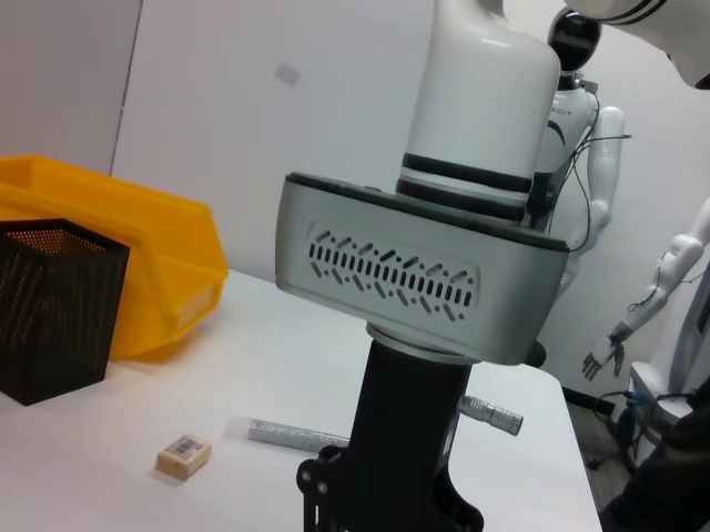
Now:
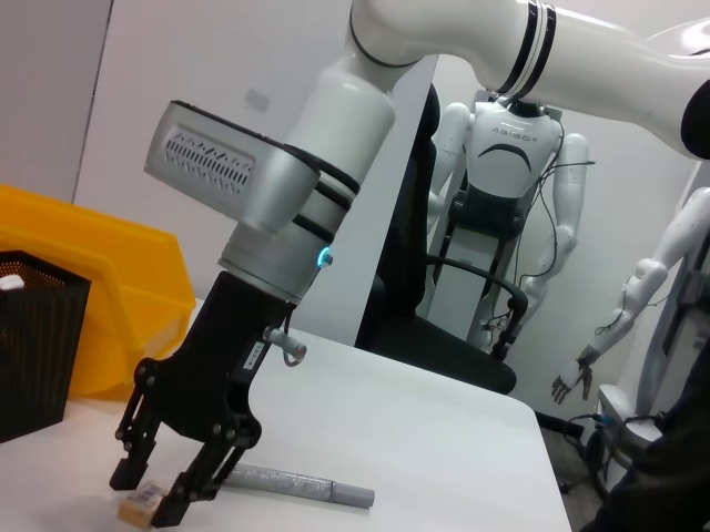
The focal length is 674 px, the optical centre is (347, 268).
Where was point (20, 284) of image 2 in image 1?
[62, 250]
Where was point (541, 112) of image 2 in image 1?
[577, 85]
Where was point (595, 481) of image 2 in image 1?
[624, 457]
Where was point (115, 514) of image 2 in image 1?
[154, 466]
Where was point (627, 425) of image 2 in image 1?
[659, 402]
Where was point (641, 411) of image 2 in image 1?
[674, 389]
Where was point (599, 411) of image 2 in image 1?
[631, 388]
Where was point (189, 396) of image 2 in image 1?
moved
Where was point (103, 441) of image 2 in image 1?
[142, 400]
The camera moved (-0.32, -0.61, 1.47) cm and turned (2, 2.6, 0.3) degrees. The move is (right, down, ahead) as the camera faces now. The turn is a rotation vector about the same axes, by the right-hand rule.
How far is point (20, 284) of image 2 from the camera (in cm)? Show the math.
Same point in image 1: (62, 250)
Lens distortion: small
With the camera's turn undone = (62, 250) rotated by (-2, -2.6, -0.3) degrees = (25, 275)
Disparity in y = 275 - 284 = -9 px, too small to triangulate
Depth by eye ≈ 43.5 cm
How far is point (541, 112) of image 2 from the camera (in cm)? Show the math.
Same point in image 1: (577, 85)
Lens distortion: small
With the camera's turn undone = (577, 85) rotated by (-2, -2.6, -0.3) degrees = (541, 111)
Disparity in y = 111 - 112 = -1 px, too small to triangulate
Depth by eye ≈ 234.1 cm
